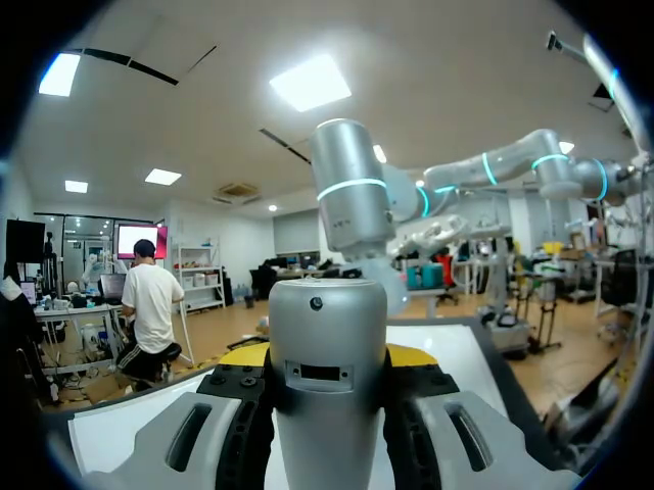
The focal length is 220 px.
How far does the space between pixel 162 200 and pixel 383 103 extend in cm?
486.1

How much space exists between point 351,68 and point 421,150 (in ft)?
6.480

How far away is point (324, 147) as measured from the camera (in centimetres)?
27.2

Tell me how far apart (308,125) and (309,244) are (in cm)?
380.1

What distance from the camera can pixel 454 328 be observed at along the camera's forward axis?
594 millimetres

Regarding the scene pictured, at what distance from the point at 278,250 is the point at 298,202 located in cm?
163.8

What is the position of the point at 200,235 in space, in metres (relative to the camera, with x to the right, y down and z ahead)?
(-3.144, -0.419, 4.496)

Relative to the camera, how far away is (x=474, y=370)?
329 millimetres

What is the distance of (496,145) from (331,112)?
260.7 centimetres

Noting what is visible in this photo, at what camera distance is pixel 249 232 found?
5749mm

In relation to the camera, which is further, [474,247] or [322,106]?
[474,247]

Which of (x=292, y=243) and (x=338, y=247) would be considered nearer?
(x=338, y=247)

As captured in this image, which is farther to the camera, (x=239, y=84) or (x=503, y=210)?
(x=503, y=210)

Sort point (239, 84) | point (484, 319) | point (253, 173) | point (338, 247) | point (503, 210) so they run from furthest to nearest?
1. point (503, 210)
2. point (253, 173)
3. point (484, 319)
4. point (239, 84)
5. point (338, 247)

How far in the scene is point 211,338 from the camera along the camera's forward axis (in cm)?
256.9

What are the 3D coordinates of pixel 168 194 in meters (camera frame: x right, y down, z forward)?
(-3.503, -1.248, 3.526)

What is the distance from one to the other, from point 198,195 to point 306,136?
295.4 centimetres

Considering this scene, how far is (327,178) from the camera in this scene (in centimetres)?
27.1

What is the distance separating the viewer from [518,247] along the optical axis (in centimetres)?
322.7

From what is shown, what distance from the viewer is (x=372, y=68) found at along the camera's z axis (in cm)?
138.4

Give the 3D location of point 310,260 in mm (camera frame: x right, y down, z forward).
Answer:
(-593, 216, 5789)

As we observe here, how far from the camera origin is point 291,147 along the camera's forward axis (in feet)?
9.090

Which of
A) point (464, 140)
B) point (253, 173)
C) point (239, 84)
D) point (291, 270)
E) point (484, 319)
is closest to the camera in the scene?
point (239, 84)
